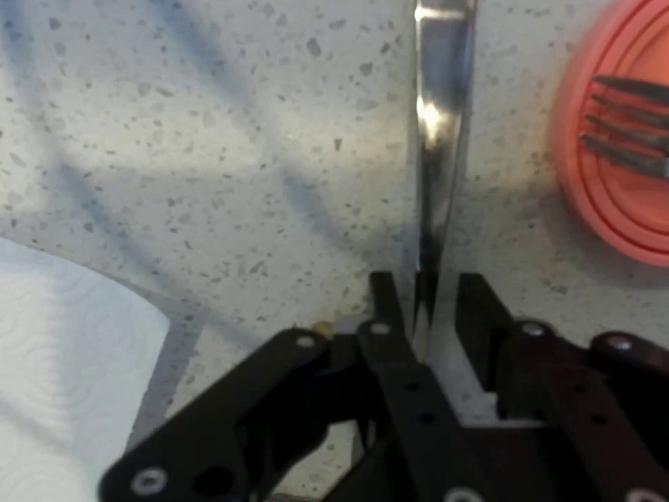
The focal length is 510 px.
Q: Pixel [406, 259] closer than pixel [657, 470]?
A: No
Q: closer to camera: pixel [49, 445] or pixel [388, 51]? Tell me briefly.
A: Pretty sure it's pixel [388, 51].
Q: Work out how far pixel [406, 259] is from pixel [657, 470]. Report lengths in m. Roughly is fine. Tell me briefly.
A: It comes to 0.10 m.
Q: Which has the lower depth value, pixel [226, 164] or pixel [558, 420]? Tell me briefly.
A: Looks like pixel [558, 420].
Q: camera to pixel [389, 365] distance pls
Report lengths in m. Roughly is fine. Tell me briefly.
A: Its depth is about 0.10 m.
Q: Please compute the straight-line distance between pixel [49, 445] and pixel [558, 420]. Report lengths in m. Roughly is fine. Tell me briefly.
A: Close to 0.17 m.
